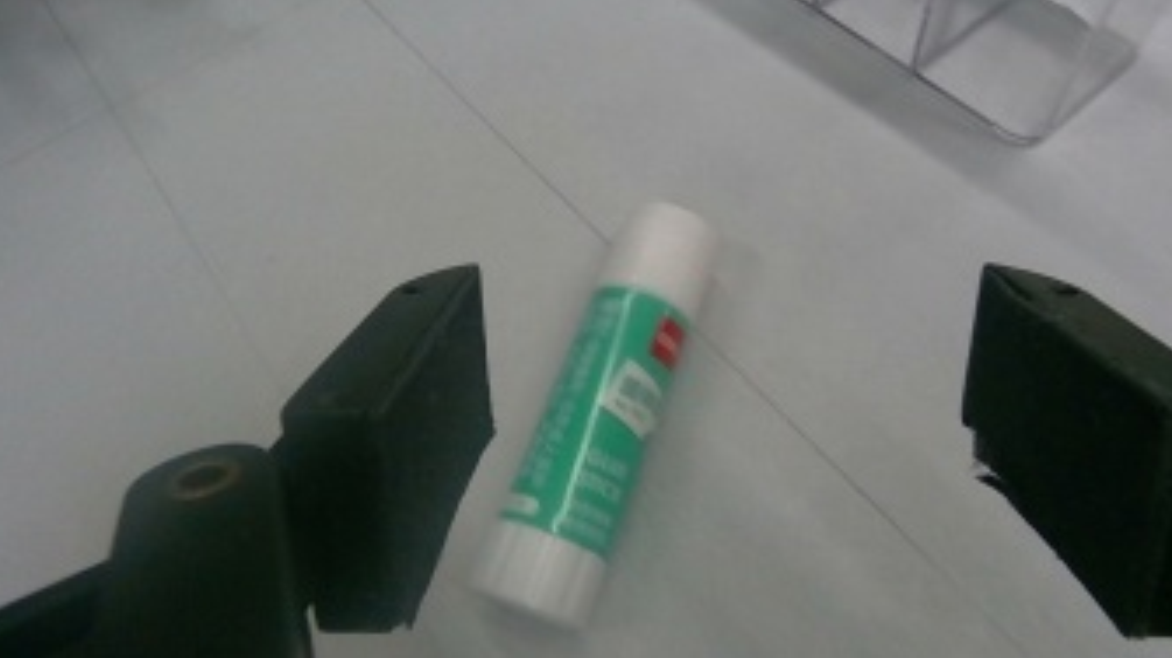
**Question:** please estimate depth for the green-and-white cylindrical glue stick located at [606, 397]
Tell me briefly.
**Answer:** Somewhere near 163 mm.

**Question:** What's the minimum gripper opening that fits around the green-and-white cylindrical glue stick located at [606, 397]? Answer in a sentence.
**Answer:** I'd say 24 mm.

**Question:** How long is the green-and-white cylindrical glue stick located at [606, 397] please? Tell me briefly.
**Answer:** Roughly 96 mm.

